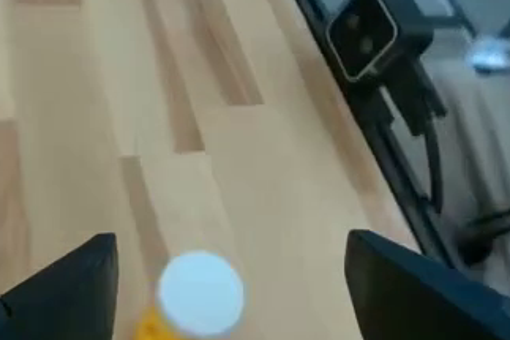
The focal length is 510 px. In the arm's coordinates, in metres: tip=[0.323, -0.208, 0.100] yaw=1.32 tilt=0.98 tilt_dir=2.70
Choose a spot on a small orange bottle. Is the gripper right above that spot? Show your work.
Small orange bottle: at (183, 307)
Where the gripper would land: (176, 321)
Offset right in the image ≈ 0.002 m
Offset up in the image ≈ 0.004 m
Image right, in the arm's axes = (cos(yaw), sin(yaw)) = (cos(1.32), sin(1.32)) = (0.248, 0.969)
Image up, in the arm's axes = (-sin(yaw), cos(yaw)) = (-0.969, 0.248)
Move = offset right × image right + offset up × image up = 0.002 × (0.248, 0.969) + 0.004 × (-0.969, 0.248) = (-0.003, 0.003) m
New position = tip + move = (0.323, -0.208) + (-0.003, 0.003) = (0.320, -0.205) m
Distance to move = √((-0.003)² + 0.003²) = 0.004 m
Lined up (within 0.02 m)? 0.004 < 0.02, so yes
